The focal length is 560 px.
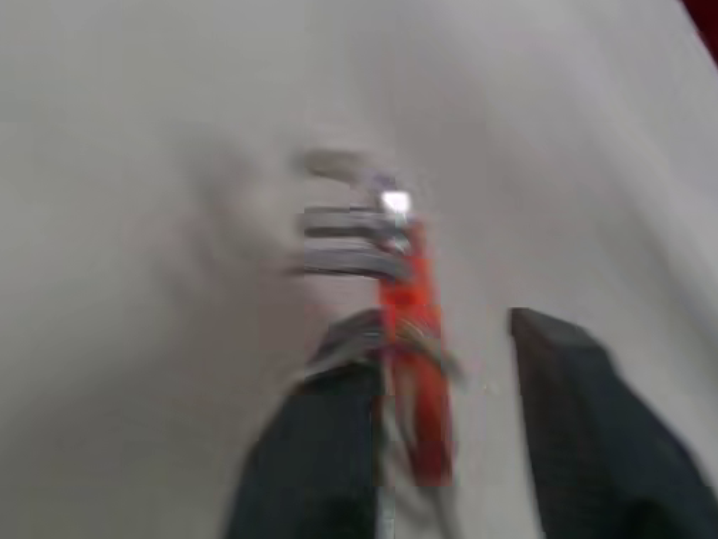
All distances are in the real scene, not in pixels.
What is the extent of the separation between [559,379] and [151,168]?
83 millimetres

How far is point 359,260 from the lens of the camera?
9.4cm

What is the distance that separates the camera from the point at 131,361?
0.093 metres

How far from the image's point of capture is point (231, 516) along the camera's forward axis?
0.206 feet

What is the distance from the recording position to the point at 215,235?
11.1 centimetres

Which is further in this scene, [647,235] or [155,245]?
[647,235]

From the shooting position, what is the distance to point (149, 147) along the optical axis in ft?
0.367

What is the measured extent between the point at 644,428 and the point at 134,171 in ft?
0.312

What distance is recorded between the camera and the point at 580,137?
9.71 inches

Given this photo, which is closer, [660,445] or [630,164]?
[660,445]

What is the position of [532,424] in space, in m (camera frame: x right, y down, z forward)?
(0.025, 0.022, 0.078)

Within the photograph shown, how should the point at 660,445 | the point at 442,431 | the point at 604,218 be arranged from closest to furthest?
the point at 660,445 → the point at 442,431 → the point at 604,218

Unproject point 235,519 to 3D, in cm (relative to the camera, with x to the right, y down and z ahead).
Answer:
(-1.4, 2.8, 6.2)

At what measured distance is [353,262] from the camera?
0.094m

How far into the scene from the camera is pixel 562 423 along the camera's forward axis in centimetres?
6.9

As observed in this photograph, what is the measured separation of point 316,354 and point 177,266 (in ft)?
0.118

